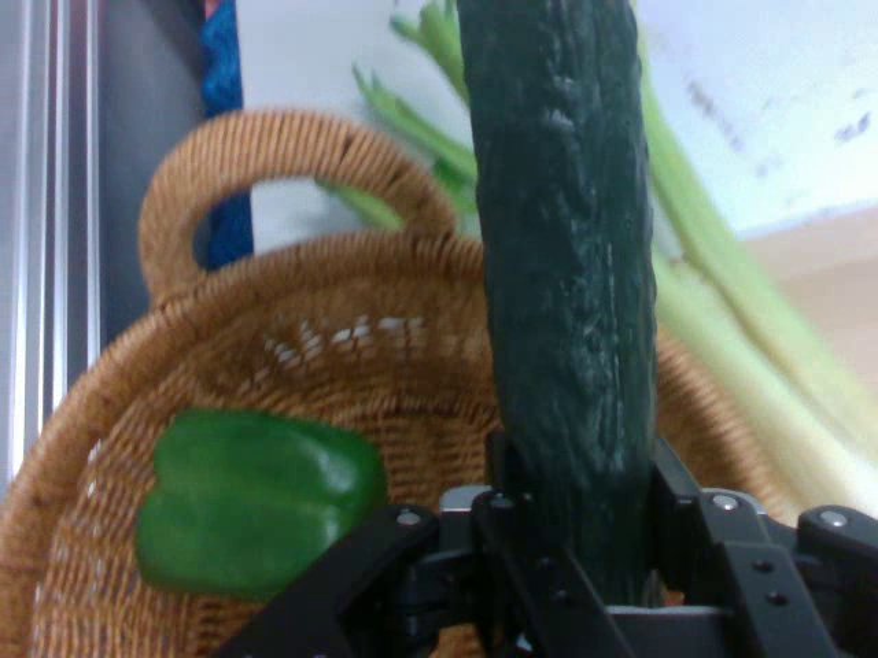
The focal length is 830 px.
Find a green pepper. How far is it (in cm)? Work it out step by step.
Pixel: (254, 501)
Opposite edges: (251, 600), (272, 416)
Span in pixels = sqrt((272 - 251)^2 + (600 - 416)^2) = 185 px
Physical span: about 6.0 cm
Depth = focal length * physical span / span in pixels = 830 * 6.0 / 185 = 26.9 cm
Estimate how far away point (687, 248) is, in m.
0.323
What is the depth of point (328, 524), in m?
0.271
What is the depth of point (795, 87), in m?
0.355
